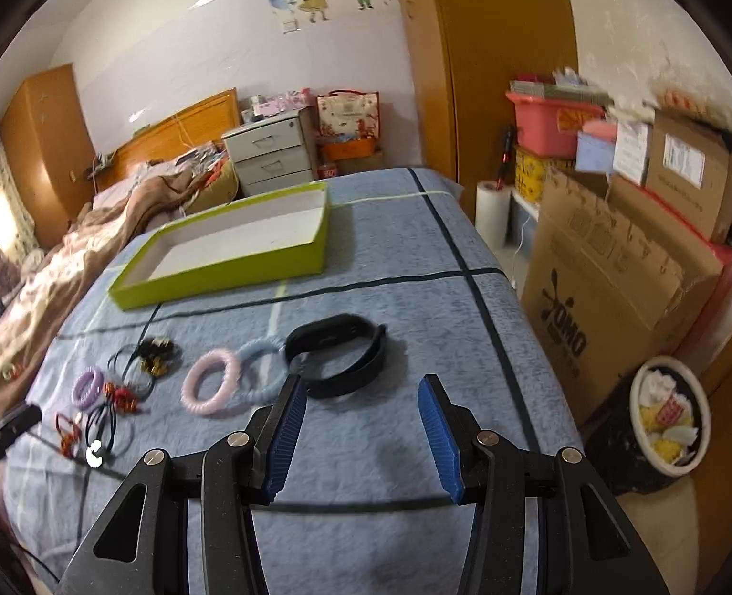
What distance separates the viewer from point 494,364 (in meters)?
0.162

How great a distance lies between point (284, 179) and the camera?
4.392 feet

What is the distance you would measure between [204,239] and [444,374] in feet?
1.182

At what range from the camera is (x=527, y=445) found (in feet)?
0.396

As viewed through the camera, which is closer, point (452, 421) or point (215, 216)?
point (452, 421)

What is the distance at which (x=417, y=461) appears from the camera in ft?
0.417

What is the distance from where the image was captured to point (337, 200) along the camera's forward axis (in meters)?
0.368

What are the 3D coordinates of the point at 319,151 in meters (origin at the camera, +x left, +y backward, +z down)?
(0.249, -1.464, -0.804)

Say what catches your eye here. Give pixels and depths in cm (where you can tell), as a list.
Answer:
- pale blue spiral hair tie (262, 370)
- black rubber wristband (339, 360): 18.3 cm

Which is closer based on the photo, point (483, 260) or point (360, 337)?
point (360, 337)

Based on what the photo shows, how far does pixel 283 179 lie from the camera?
1338 millimetres

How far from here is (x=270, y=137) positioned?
1.175 m

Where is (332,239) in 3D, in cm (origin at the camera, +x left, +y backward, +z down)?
(3.4, -29.6, -5.9)

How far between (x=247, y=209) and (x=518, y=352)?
0.353 m

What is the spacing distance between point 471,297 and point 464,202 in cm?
100.7

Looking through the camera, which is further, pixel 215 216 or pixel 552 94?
pixel 552 94

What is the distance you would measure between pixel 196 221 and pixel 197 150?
4.687ft

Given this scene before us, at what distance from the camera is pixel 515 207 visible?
3.142 ft
